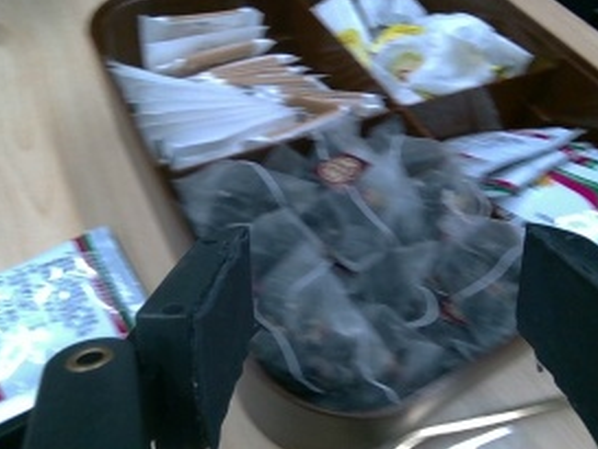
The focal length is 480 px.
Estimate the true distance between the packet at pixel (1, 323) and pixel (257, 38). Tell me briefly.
About 19.7 cm, straight-line.
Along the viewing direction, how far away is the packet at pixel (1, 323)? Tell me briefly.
Around 20.8 cm.
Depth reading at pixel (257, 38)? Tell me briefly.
The camera is 28.7 cm from pixel (257, 38).
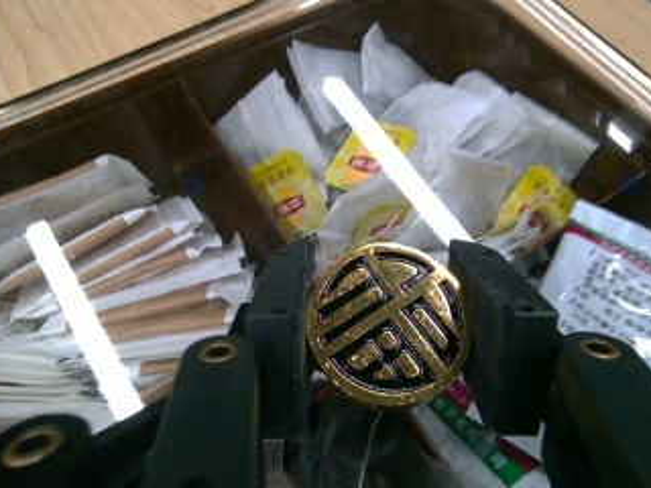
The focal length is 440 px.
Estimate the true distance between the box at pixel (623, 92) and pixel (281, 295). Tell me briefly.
About 15.0 cm, straight-line.
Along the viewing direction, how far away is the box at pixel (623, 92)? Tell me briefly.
Around 15.3 cm.
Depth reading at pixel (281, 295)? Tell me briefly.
The camera is 7.9 cm from pixel (281, 295).
